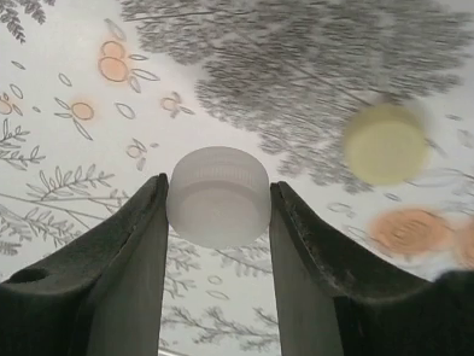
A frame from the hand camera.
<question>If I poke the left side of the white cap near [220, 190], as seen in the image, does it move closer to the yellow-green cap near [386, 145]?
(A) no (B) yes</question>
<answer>(B)</answer>
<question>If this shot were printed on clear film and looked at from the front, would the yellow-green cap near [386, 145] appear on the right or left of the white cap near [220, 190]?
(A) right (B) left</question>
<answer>(A)</answer>
